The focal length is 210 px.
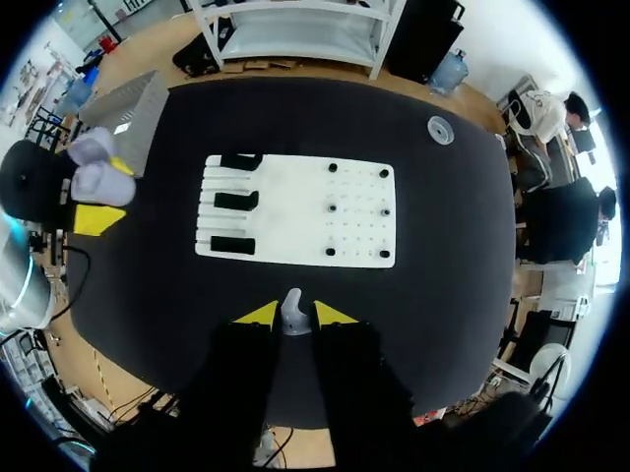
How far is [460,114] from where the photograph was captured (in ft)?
3.707

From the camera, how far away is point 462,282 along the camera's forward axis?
0.289 meters

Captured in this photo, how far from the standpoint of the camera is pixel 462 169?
310 mm

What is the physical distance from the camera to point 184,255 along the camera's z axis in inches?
11.41

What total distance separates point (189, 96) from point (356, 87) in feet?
1.115

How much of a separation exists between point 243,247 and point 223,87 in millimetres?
325

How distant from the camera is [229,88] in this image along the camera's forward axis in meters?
0.322

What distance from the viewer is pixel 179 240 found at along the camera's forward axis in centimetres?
29.2

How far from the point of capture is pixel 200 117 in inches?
12.37

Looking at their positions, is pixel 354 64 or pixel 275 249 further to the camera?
pixel 354 64

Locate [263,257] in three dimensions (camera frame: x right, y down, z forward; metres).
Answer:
(-0.055, 0.039, 0.287)

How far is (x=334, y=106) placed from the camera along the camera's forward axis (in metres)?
0.317

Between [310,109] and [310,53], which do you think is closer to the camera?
[310,109]

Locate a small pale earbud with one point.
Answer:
(292, 311)

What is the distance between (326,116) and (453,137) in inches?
10.27

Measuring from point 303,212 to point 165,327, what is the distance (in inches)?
12.26

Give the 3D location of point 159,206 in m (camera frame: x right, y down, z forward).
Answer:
(-0.246, -0.041, 0.297)
